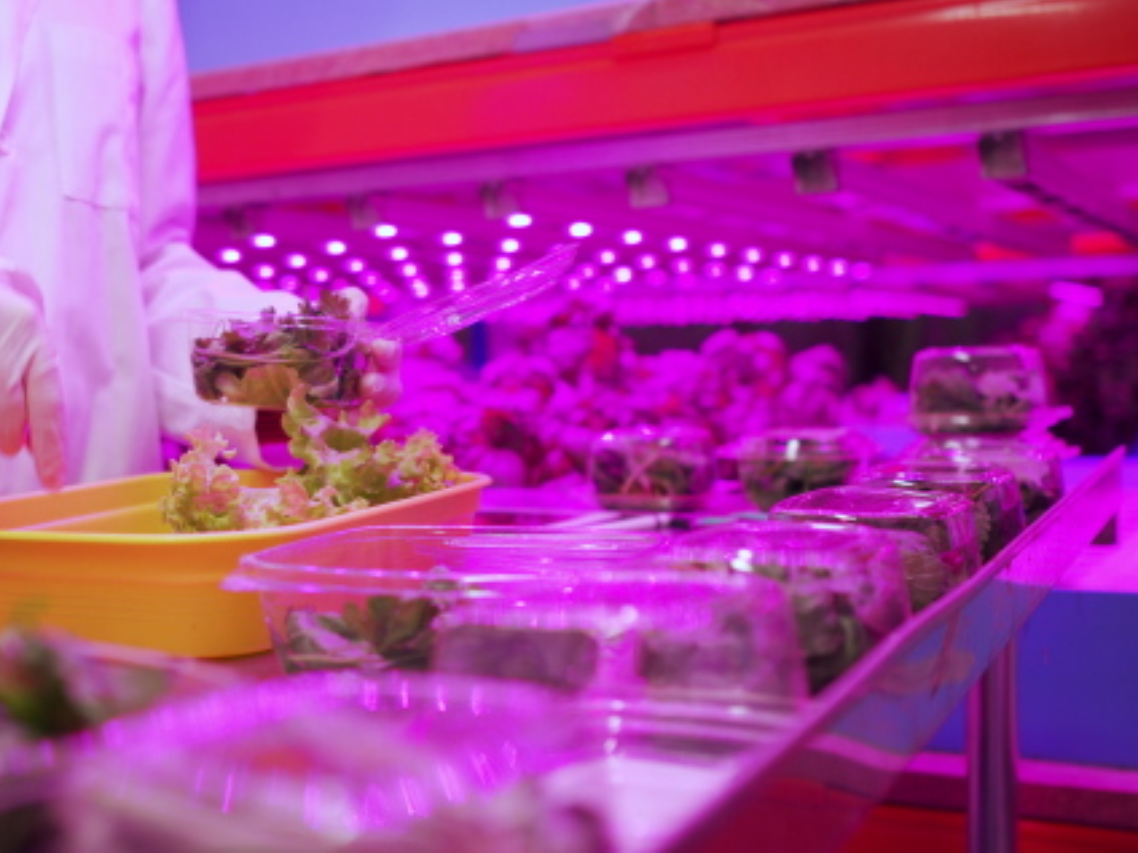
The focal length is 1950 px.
Query: Between the plastic tub seen at [114, 561] and the clear plastic container seen at [411, 586], what's the distance? [m]
Result: 0.221
Query: Give an estimate of the distance between point [736, 655] and the packaged salad greens seen at [814, 583]. [m]
Result: 0.100
Query: The clear plastic container seen at [411, 586] is how far from the camera? [m]
Result: 0.955
Query: What distance separates point [73, 596] from point [334, 350]? [m]
Result: 0.374
Query: The plastic tub seen at [114, 561] or the packaged salad greens seen at [814, 583], farther from camera?
Result: plastic tub
